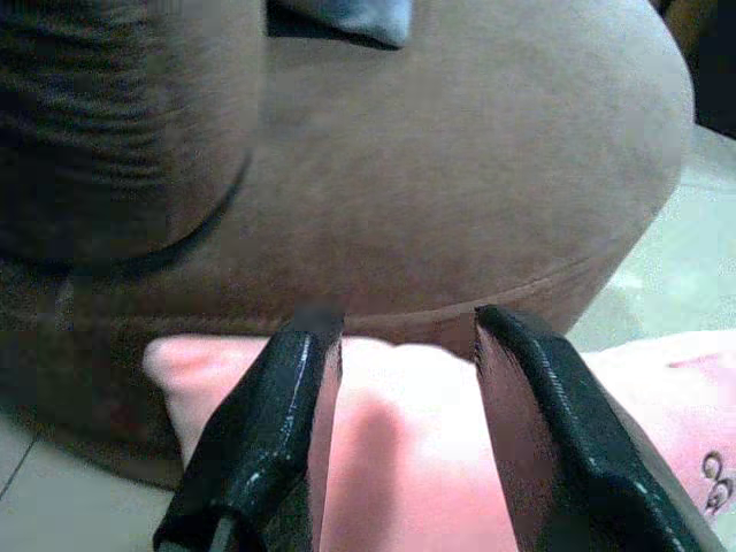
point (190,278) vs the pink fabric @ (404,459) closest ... pink fabric @ (404,459)
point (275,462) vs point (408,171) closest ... point (275,462)
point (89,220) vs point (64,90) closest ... point (64,90)
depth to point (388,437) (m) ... 0.149
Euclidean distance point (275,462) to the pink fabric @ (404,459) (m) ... 0.095
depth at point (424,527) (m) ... 0.134
